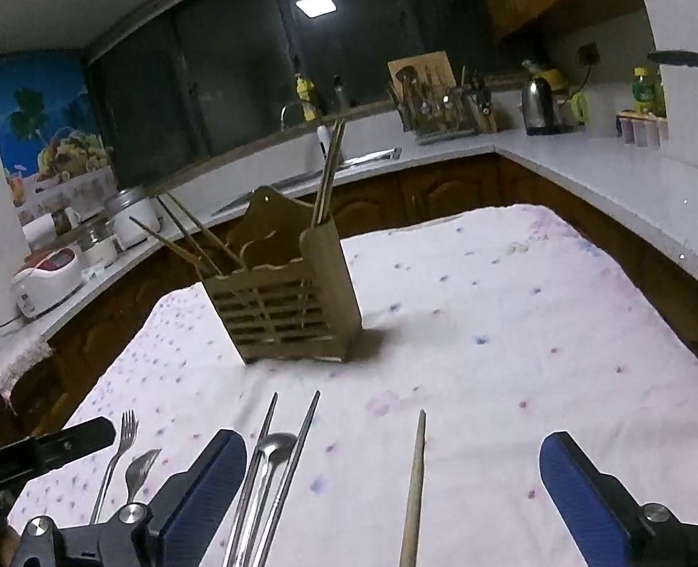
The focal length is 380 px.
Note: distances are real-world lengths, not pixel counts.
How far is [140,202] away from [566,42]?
226.1 cm

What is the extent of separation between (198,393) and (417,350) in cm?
26.0

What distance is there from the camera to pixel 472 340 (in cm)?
34.9

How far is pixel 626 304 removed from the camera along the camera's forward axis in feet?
1.010

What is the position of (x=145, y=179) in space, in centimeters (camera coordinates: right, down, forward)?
(-134.3, -71.1, 219.8)

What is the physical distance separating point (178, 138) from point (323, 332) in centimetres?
221.1

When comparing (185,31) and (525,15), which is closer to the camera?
(525,15)

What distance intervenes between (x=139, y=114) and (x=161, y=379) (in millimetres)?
2275

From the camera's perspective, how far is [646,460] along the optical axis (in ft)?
0.547

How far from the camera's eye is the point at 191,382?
44.4 centimetres

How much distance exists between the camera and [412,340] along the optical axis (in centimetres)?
38.2

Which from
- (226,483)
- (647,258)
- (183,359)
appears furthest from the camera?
(183,359)

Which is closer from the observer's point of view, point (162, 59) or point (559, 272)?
point (559, 272)

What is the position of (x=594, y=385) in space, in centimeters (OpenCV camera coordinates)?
(18.8, 7.5, 24.2)

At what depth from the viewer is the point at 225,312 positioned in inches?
16.43

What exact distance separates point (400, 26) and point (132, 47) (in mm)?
1689

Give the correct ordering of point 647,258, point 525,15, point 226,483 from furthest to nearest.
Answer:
point 525,15, point 647,258, point 226,483

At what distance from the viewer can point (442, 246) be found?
57.6 centimetres

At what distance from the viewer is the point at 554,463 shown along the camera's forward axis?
87 millimetres

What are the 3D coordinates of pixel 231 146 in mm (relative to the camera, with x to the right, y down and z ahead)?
(-697, -810, 2066)

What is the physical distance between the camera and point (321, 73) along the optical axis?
1.836 m

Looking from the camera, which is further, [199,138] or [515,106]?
[199,138]

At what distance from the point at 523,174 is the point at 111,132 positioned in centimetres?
248.2
